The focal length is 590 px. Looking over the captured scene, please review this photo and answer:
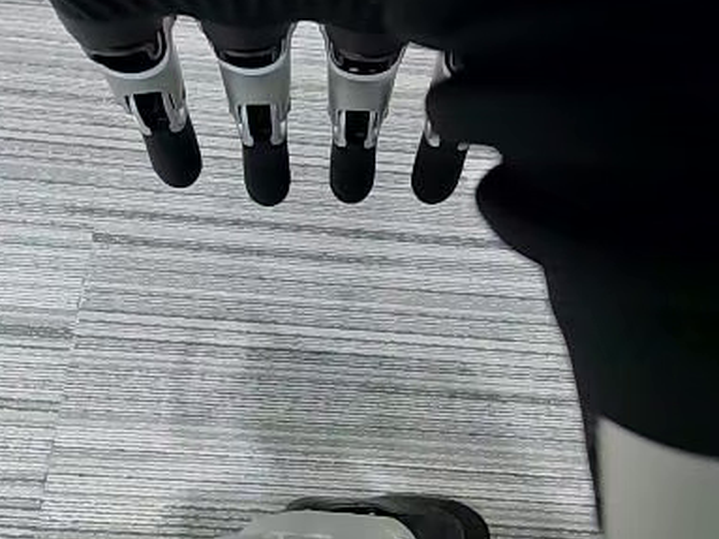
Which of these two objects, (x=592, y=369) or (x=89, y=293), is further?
(x=89, y=293)

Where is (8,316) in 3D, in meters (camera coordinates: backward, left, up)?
(-0.494, 0.311, -0.041)

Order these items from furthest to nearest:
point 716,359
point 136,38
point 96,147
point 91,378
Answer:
point 96,147, point 91,378, point 136,38, point 716,359

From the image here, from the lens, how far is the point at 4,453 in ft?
1.504

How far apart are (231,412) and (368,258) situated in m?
0.192

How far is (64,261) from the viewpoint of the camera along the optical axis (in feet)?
1.697

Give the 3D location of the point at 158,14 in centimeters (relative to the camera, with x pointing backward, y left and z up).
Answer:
(-9.6, 3.3, 4.1)

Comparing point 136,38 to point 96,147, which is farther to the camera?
point 96,147

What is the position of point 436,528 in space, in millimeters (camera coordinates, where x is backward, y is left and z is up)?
(-463, -61, -206)

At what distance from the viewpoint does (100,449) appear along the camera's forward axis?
46.9cm

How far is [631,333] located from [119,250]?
526 mm

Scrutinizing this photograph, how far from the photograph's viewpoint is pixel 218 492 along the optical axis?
0.471 metres

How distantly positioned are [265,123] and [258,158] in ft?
0.057

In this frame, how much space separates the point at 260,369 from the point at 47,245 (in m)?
0.228

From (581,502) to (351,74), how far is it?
47.4cm

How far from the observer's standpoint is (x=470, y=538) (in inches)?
18.53

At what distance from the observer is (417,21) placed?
67 mm

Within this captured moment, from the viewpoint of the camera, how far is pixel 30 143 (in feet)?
1.812

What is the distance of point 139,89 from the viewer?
0.452ft

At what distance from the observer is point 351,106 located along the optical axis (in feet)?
0.565

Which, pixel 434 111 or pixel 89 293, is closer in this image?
pixel 434 111

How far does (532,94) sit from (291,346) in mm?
473

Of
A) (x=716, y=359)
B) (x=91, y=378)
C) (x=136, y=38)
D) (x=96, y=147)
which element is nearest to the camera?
(x=716, y=359)
